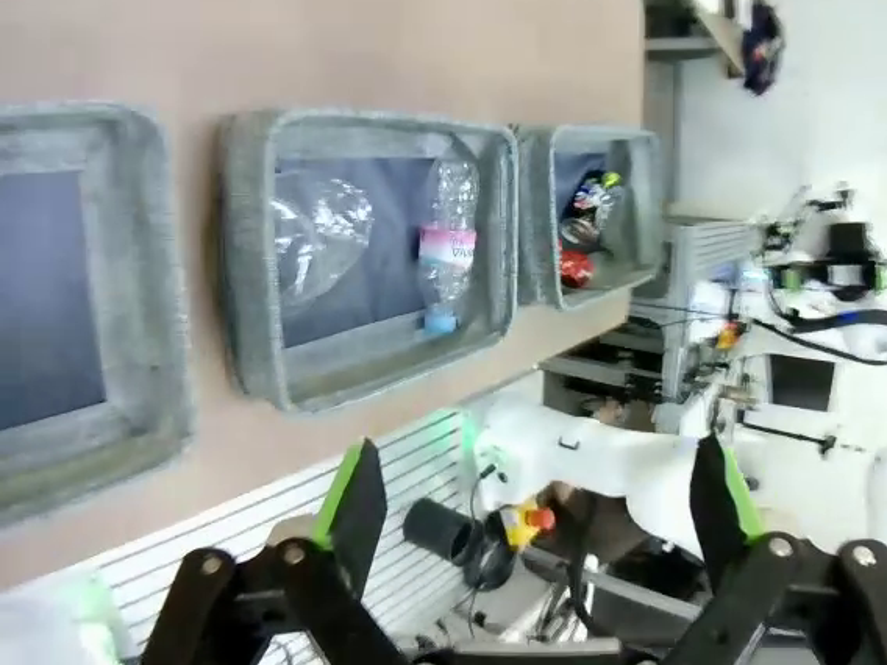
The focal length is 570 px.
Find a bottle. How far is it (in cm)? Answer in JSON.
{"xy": [448, 231], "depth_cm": 55.7}
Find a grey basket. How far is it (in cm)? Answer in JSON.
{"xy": [352, 364], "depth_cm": 50.9}
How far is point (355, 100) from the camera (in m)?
0.47
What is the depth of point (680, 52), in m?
3.08
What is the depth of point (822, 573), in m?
0.09
